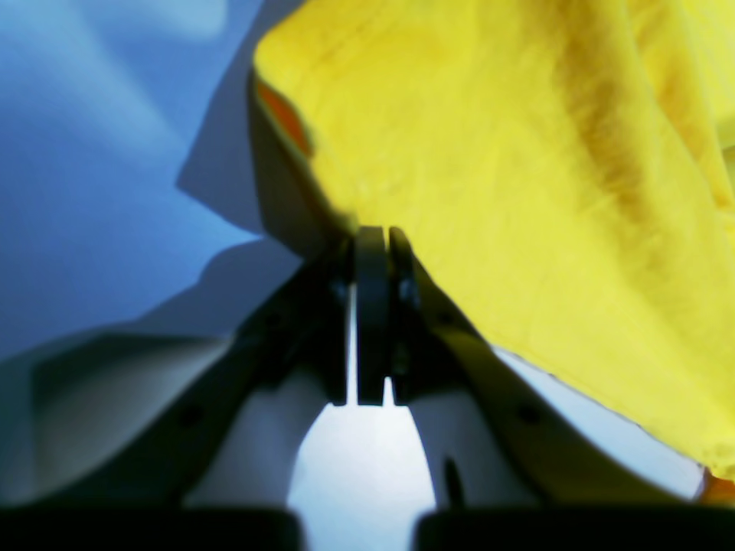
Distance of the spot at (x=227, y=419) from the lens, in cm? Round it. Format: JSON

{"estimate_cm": 6}

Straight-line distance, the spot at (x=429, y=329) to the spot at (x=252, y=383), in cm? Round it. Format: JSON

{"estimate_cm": 3}

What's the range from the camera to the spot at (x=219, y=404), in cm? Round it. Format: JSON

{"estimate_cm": 6}

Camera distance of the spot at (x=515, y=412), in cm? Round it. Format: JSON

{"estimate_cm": 6}

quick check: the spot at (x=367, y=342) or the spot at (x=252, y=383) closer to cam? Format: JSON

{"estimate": "spot at (x=252, y=383)"}

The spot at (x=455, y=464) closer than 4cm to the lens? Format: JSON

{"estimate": false}

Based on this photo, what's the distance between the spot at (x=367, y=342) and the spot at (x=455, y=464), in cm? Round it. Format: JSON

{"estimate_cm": 3}

